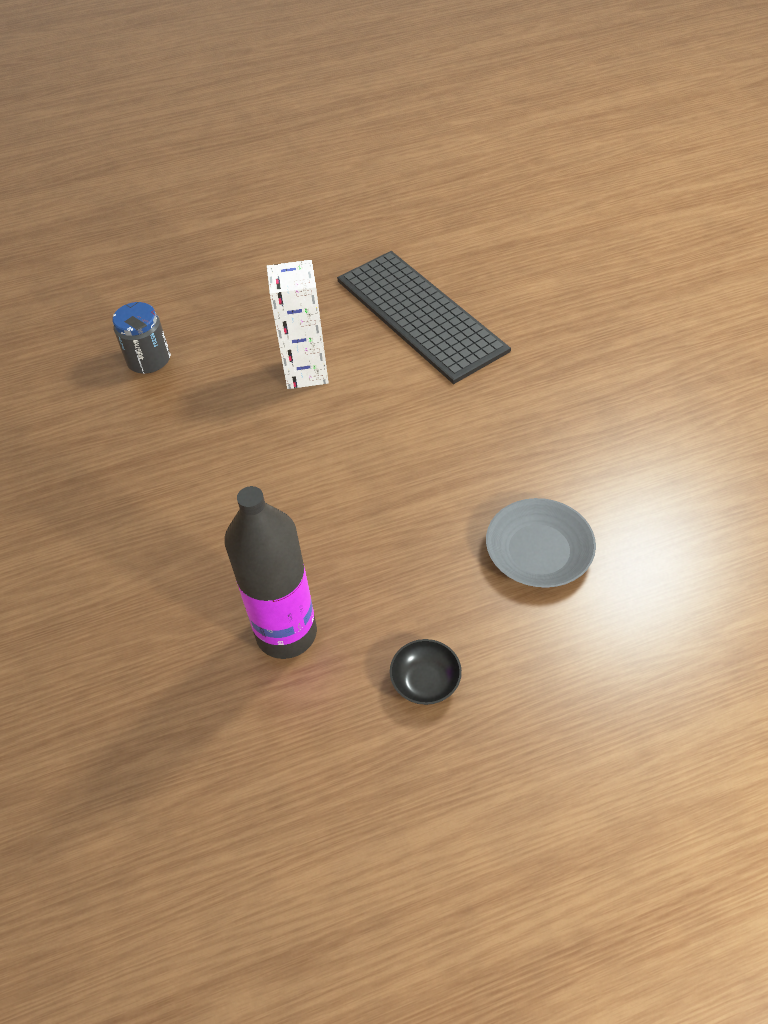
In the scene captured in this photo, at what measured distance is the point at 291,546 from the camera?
1.059 meters

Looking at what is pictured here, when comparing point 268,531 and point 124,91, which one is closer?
point 268,531

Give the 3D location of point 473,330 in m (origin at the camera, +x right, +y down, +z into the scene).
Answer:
(0.161, -0.327, 1.595)

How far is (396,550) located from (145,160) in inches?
48.14

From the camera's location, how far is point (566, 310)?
164.0 centimetres

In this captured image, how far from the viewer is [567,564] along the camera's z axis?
1.298m

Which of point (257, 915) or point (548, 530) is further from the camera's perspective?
point (548, 530)

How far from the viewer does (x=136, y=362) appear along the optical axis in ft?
5.117

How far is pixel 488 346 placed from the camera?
1.566 m

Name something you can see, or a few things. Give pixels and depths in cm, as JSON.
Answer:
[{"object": "bottle", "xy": [271, 576], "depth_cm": 106.7}, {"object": "jar", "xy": [141, 337], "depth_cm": 151.8}]

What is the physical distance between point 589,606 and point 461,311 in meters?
0.639

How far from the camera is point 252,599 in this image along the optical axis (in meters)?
1.114

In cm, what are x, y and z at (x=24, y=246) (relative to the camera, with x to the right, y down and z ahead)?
(-74.3, -54.9, 183.2)

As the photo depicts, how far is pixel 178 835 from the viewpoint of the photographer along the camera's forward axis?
1.092 m

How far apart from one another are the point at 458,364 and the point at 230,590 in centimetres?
56.8

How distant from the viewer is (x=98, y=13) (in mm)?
2465

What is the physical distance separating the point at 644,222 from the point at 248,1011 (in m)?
1.550

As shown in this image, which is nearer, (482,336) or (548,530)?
(548,530)
